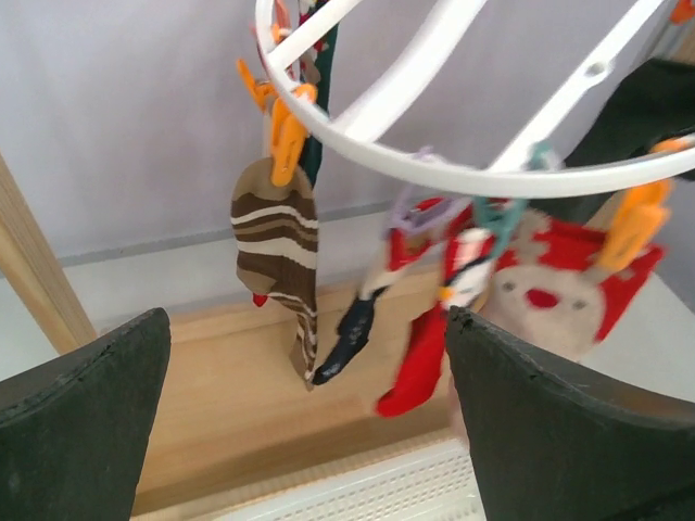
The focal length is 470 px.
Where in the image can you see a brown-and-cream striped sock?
(278,239)

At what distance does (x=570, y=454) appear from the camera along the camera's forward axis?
0.263 feet

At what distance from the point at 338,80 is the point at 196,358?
40.9cm

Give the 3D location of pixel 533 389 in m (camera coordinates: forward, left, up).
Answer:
(0.093, -0.036, -0.025)

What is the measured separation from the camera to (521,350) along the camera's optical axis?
0.107 metres

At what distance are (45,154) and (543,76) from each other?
0.728 metres

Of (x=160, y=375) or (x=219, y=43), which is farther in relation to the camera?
(x=219, y=43)

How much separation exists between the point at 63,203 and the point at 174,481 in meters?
0.393

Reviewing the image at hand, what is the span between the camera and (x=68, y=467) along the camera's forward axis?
0.270 feet

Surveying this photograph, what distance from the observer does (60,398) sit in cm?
8.0

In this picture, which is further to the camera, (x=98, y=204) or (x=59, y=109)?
(x=98, y=204)

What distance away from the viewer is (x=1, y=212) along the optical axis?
0.245 m

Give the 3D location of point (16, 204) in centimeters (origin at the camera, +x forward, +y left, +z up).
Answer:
(26.8, 20.2, 3.4)

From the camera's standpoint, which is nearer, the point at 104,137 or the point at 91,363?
the point at 91,363

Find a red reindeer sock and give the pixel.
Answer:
[566, 288]

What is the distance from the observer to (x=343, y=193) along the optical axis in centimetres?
78.7

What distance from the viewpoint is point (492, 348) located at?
114 millimetres

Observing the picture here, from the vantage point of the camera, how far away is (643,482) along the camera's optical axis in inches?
2.51

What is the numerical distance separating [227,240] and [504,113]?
495 mm
